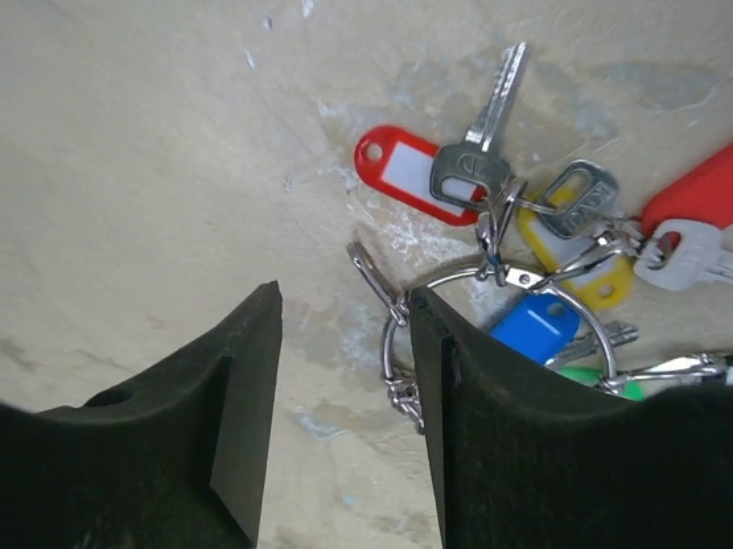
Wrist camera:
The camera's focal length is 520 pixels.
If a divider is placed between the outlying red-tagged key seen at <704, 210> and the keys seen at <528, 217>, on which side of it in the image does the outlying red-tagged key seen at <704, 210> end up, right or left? right
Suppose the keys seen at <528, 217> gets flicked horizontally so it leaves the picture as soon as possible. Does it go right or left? right
